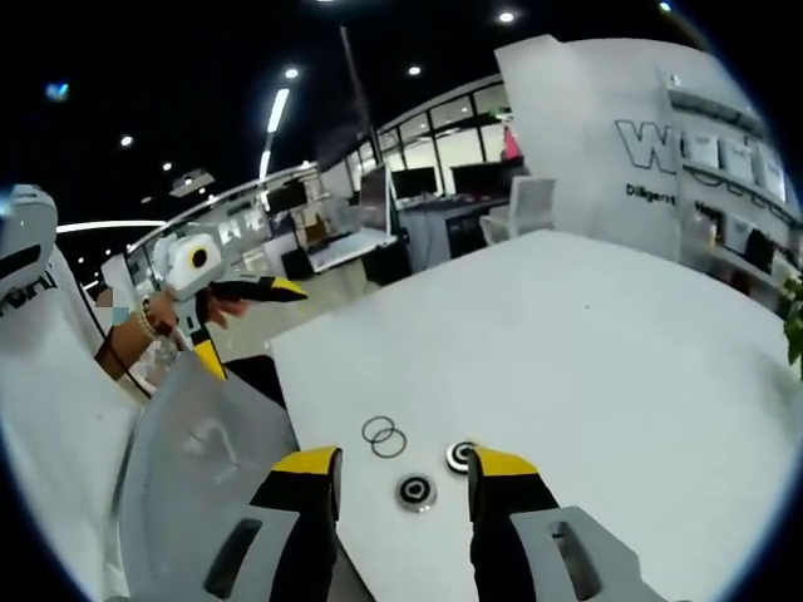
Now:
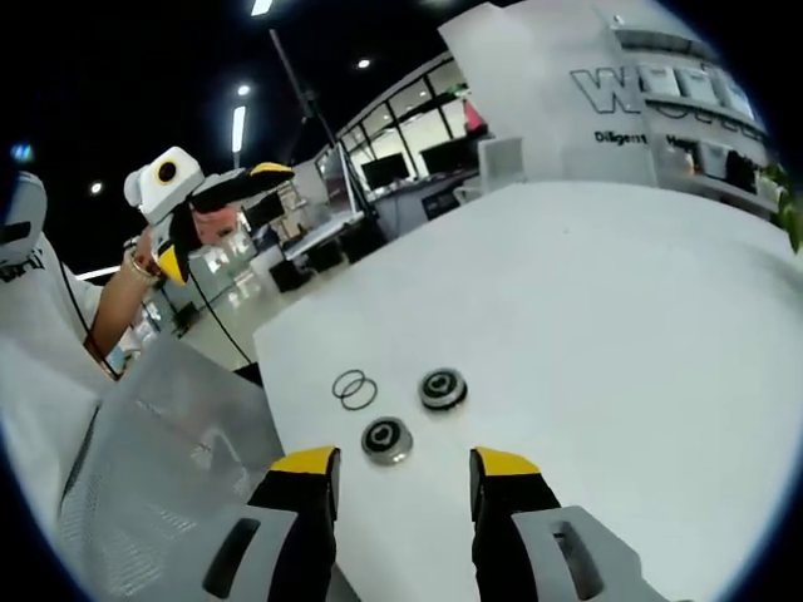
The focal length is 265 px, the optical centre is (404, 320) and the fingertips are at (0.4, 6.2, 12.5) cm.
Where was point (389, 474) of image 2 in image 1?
[415, 521]
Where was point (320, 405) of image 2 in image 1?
[349, 444]
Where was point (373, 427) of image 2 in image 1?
[406, 481]
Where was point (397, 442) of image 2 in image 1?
[426, 497]
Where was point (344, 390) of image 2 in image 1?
[375, 436]
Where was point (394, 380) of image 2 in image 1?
[422, 436]
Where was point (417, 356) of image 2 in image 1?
[442, 410]
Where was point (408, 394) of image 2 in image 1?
[436, 454]
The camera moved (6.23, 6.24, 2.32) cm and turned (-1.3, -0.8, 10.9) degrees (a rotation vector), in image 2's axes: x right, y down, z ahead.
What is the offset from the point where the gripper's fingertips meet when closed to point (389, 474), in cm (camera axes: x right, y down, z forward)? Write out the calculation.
Match in image 1: (415, 521)
Lens distortion: too large to triangulate
Depth by eye ~ 18.9 cm
Right of the camera ~ -1.2 cm
Down from the camera ~ 12.5 cm
Offset = (right, down, depth) - fingertips = (-1.2, 12.5, 18.9) - (0.4, 6.2, 12.5) = (-1.6, 6.3, 6.4) cm
Between the fingers? no
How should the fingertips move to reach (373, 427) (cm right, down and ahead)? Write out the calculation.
Match in image 1: (406, 481)
Lens distortion: too large to triangulate
Depth by eye ~ 21.3 cm
Right of the camera ~ -2.7 cm
Down from the camera ~ 9.1 cm
Offset = (right, down, depth) - fingertips = (-2.7, 9.1, 21.3) - (0.4, 6.2, 12.5) = (-3.1, 2.9, 8.8) cm
Between the fingers? no
